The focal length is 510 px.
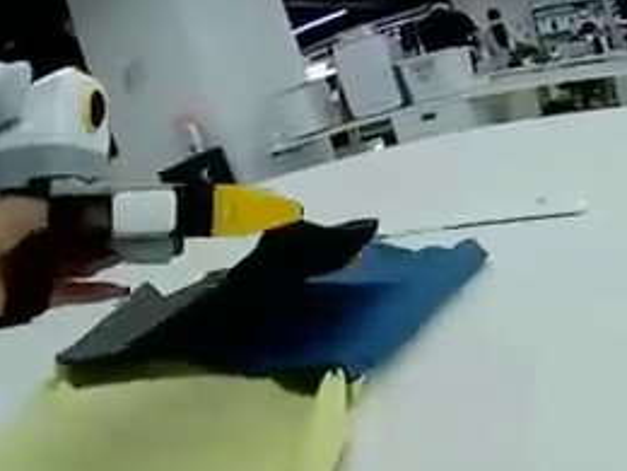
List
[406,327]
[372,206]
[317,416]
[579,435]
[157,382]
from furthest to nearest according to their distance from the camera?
1. [372,206]
2. [157,382]
3. [406,327]
4. [317,416]
5. [579,435]

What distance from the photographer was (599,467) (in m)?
0.133

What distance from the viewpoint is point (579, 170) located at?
45.8cm

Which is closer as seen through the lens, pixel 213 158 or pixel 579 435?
pixel 579 435

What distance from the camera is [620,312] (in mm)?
213

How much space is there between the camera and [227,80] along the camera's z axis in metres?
3.006

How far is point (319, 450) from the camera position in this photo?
0.622 ft

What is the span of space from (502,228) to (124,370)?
12.17 inches

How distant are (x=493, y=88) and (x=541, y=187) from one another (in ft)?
6.572

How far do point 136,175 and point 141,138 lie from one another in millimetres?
270

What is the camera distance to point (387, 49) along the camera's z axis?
237.4cm

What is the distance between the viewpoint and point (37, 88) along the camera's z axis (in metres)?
0.247

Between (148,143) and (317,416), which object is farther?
(148,143)

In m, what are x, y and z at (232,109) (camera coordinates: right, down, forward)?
(-0.490, -0.769, 2.994)

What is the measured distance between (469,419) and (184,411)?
15.6 cm

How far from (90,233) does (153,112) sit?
10.366 feet

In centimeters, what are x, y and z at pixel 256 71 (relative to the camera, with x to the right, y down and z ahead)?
(-37.8, -107.9, 318.8)

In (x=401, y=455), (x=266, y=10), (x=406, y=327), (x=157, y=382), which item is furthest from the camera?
(x=266, y=10)

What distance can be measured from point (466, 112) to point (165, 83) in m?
1.873

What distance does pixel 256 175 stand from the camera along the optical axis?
3032 mm

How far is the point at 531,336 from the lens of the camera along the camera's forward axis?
22.3 centimetres

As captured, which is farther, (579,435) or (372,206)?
(372,206)

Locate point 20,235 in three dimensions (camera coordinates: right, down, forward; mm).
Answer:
(-152, -7, 234)
